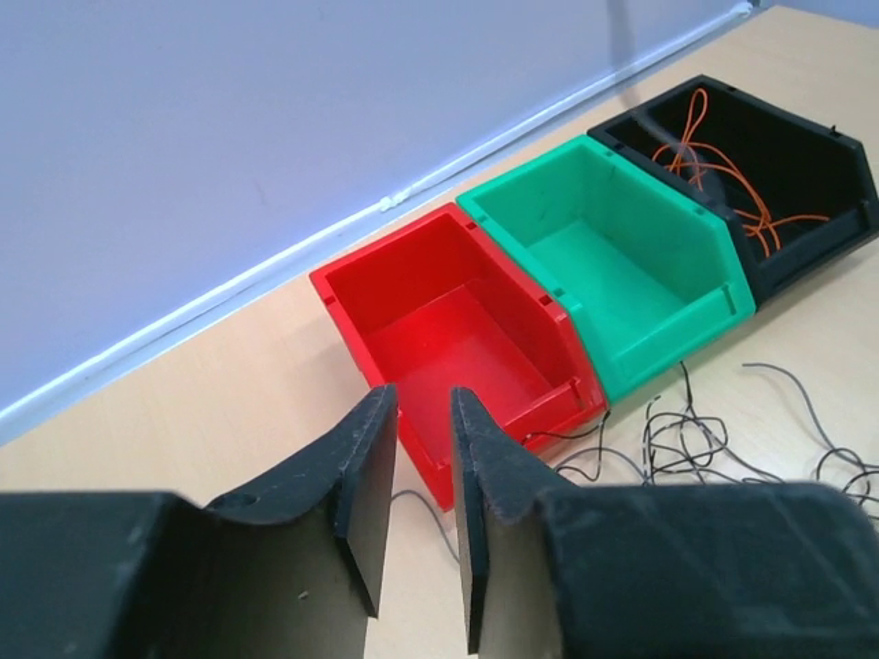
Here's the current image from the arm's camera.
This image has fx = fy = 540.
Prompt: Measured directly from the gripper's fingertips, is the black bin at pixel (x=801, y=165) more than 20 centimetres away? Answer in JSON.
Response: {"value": true}

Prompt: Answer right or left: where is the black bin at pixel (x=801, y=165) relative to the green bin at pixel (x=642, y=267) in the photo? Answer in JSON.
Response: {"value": "right"}

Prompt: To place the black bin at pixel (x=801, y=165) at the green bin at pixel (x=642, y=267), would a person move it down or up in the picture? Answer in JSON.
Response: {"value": "down"}

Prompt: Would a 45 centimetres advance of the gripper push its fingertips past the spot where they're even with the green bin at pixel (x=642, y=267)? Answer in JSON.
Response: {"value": true}

